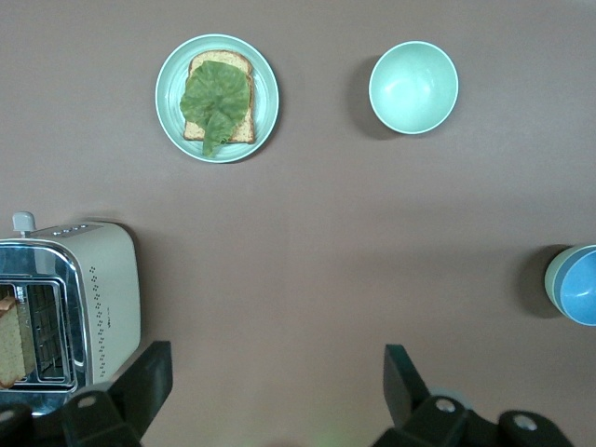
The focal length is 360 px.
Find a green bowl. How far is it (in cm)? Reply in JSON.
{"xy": [414, 84], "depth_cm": 58.0}
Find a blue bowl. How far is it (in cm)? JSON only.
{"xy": [570, 279], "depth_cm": 61.3}
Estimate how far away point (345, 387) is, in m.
0.683
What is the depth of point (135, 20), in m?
0.581
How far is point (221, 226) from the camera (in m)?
0.636
